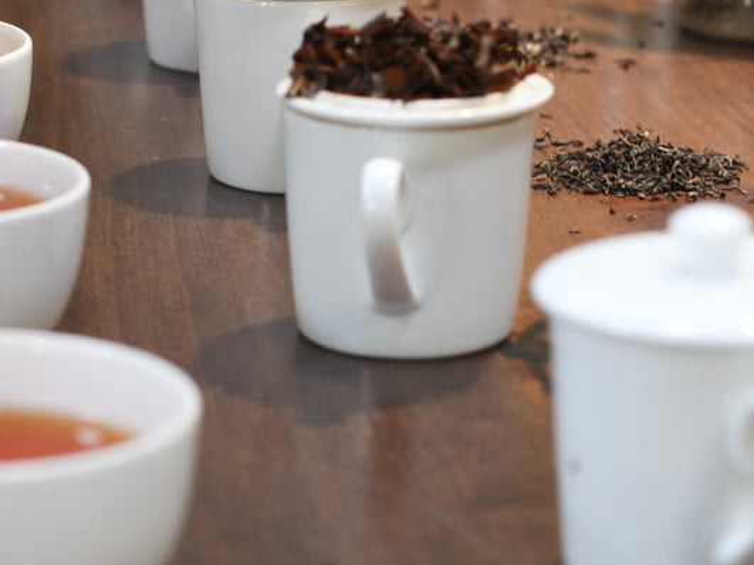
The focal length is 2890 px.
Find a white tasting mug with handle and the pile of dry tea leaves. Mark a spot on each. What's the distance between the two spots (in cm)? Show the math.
White tasting mug with handle: pixel (408, 217), depth ≈ 76.5 cm
Pile of dry tea leaves: pixel (409, 58), depth ≈ 76.9 cm
Difference in the image plane ≈ 4.2 cm
Depth difference = 76.9 − 76.5 = 0.4 cm
Distance = √(difference in the image plane² + depth difference²) = √(4.2² + 0.4²) = 4.2 cm
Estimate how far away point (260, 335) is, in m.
0.792
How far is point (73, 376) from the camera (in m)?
0.663
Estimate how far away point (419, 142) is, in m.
0.756
